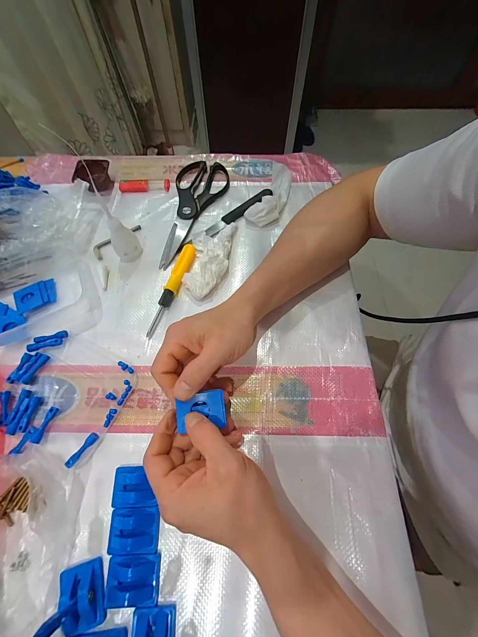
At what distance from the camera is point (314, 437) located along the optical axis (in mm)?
268

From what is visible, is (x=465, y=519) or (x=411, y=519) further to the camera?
(x=411, y=519)

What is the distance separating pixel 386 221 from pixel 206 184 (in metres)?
0.296

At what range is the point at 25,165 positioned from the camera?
17.96 inches

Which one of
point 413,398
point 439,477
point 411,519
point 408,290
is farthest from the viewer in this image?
point 408,290

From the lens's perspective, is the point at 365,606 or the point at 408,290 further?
the point at 408,290

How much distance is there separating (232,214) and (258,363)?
24.0cm

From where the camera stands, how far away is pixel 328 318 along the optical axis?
1.083ft

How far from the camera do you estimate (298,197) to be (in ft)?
1.434

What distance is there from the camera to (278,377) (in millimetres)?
295

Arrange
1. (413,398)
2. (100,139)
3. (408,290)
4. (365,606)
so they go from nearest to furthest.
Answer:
(365,606), (413,398), (100,139), (408,290)

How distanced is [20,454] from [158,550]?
0.167 meters

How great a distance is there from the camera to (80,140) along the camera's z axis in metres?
0.991

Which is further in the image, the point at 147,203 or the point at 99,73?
the point at 99,73

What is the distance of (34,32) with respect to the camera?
799mm

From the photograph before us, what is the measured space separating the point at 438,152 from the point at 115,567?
1.587 ft

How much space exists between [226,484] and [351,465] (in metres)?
0.145

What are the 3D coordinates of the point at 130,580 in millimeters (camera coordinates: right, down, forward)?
(-91, 219, 209)

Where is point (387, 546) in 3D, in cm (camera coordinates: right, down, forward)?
(13.4, 20.6, 23.0)

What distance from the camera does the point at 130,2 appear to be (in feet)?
3.596

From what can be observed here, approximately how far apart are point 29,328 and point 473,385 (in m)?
0.476

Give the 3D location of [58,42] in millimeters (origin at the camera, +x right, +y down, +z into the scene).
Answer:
(-628, -952, 900)

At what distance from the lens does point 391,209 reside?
29.7 centimetres
